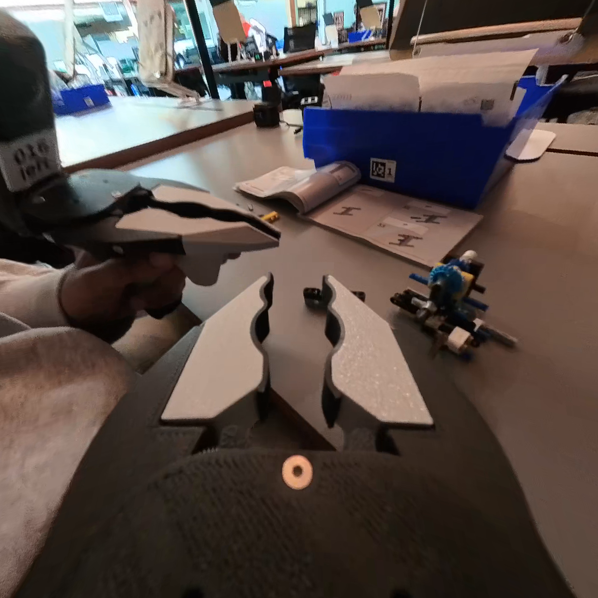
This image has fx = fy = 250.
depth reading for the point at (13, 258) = 76.9 cm.
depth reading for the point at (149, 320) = 26.2 cm.
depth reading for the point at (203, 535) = 4.2 cm.
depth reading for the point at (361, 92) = 32.0 cm.
